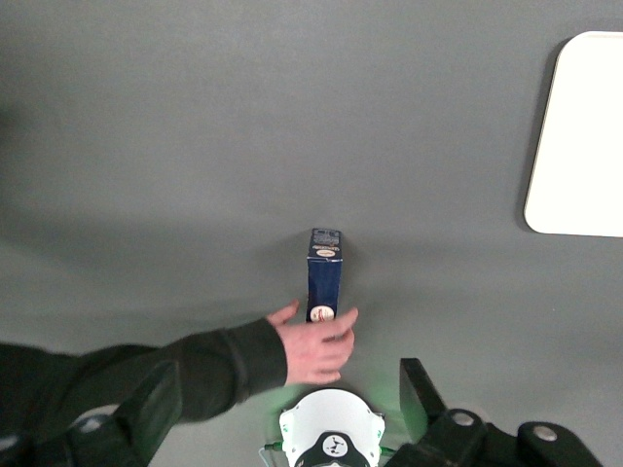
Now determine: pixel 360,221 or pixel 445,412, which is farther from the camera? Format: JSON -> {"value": "pixel 360,221"}
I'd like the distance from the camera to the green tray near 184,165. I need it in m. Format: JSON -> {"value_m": null}
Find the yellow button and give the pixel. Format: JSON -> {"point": null}
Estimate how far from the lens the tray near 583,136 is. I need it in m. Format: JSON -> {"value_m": 0.480}
